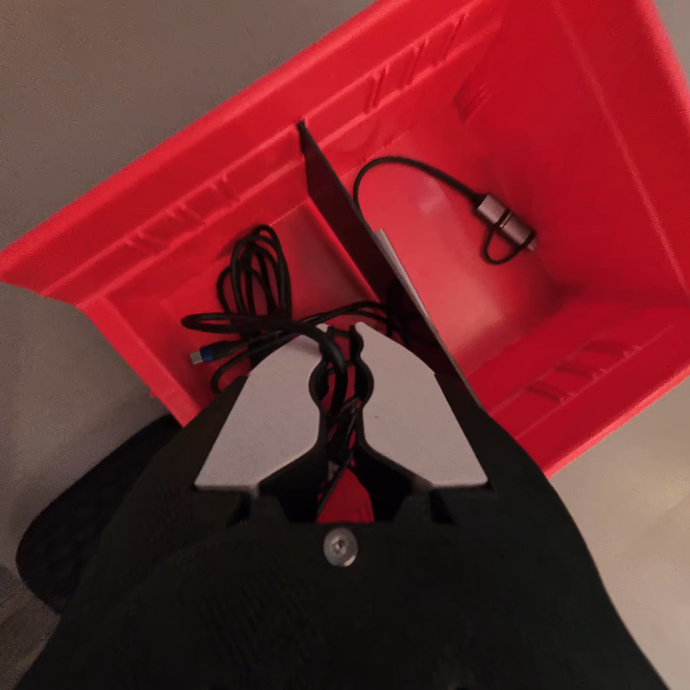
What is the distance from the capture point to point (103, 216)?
11.3 cm

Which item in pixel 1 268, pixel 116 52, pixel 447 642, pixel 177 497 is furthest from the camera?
pixel 116 52

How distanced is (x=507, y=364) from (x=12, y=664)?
1199mm

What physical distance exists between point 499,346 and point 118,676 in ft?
0.855

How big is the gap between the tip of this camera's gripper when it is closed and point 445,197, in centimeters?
15.2

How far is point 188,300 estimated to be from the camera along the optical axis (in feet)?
0.683

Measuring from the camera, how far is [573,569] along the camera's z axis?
2.00 inches

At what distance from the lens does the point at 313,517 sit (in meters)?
0.188

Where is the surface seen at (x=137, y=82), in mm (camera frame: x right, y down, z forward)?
(-137, -173, 191)

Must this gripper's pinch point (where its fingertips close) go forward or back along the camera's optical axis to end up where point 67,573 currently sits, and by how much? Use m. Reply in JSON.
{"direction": "forward", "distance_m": 0.062}

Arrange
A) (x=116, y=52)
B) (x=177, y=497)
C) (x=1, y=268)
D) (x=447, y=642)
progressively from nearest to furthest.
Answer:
1. (x=447, y=642)
2. (x=177, y=497)
3. (x=1, y=268)
4. (x=116, y=52)

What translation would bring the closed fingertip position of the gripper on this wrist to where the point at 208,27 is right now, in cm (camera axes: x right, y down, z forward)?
(-8.9, -20.4, 4.7)

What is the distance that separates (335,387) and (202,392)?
0.370ft

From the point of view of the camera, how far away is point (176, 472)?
0.067 meters

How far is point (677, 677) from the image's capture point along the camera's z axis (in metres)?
0.354

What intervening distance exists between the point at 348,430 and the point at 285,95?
0.185 m

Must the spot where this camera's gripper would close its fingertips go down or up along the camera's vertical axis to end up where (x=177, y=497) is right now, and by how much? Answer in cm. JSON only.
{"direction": "down", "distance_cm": 3.9}

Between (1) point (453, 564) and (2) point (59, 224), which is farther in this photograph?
(2) point (59, 224)

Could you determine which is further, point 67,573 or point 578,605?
point 67,573

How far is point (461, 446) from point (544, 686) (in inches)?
1.58

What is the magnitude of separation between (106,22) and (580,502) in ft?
1.714

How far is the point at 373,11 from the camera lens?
11.0cm

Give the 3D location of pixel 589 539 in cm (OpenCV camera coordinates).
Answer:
(23.7, 18.8, 28.0)

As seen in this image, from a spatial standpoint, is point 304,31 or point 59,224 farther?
point 304,31

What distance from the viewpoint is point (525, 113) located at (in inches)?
7.07

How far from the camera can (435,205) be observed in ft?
0.726

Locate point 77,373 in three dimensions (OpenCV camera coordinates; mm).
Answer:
(-193, 20, 209)
